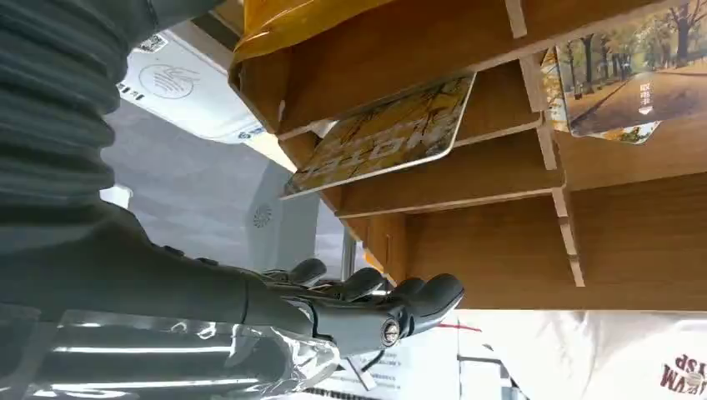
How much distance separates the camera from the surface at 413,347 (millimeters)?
4290
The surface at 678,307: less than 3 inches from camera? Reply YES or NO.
NO
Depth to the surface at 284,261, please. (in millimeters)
1295
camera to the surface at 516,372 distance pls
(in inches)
22
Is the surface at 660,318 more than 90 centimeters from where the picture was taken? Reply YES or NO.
NO
